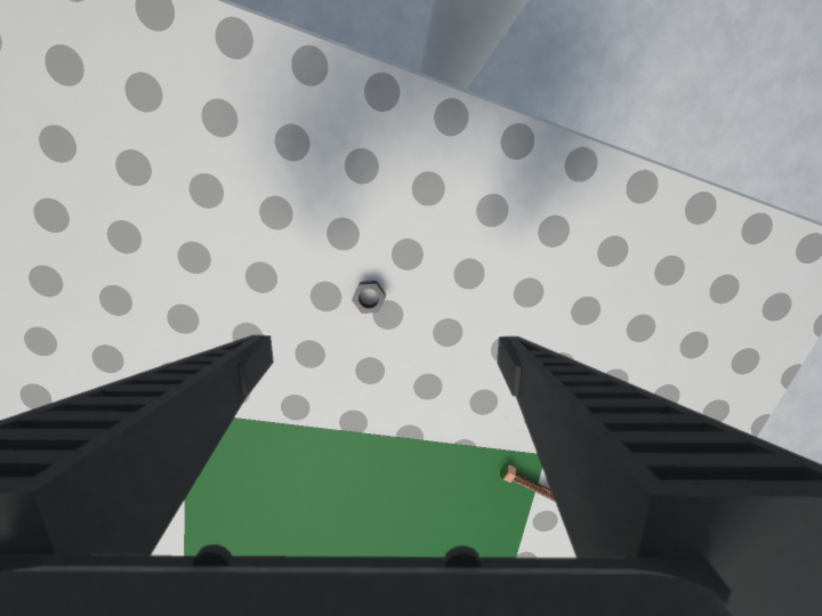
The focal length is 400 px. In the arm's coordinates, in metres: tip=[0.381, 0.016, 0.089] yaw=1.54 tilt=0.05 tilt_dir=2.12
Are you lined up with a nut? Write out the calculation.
Nut: pixel (369, 307)
Going straight down, the gripper lands at: (388, 298)
Offset right in the picture ≈ -0.011 m
Offset up in the picture ≈ -0.003 m
Picture right, in the arm's axes = (cos(yaw), sin(yaw)) = (cos(1.54), sin(1.54)) = (0.031, 1.000)
Picture up, in the arm's axes = (-sin(yaw), cos(yaw)) = (-1.000, 0.031)
Move = offset right × picture right + offset up × picture up = -0.011 × (0.031, 1.000) + (-0.003) × (-1.000, 0.031) = (0.003, -0.011) m
Target = tip + move = (0.381, 0.016) + (0.003, -0.011) = (0.384, 0.005) m
Length of the move = √(0.003² + (-0.011)²) = 0.011 m
Lined up (within 0.02 m)? 0.011 < 0.02, so yes
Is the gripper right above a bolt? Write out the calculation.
Bolt: pixel (523, 480)
Going straight down, the gripper lands at: (388, 298)
Offset right in the picture ≈ 0.083 m
Offset up in the picture ≈ -0.117 m
Picture right, in the arm's axes = (cos(yaw), sin(yaw)) = (cos(1.54), sin(1.54)) = (0.031, 1.000)
Picture up, in the arm's axes = (-sin(yaw), cos(yaw)) = (-1.000, 0.031)
Move = offset right × picture right + offset up × picture up = 0.083 × (0.031, 1.000) + (-0.117) × (-1.000, 0.031) = (0.120, 0.079) m
Target = tip + move = (0.381, 0.016) + (0.120, 0.079) = (0.501, 0.095) m
Length of the move = √(0.120² + 0.079²) = 0.144 m
Lined up (within 0.02 m)? 0.144 ≥ 0.02, so no
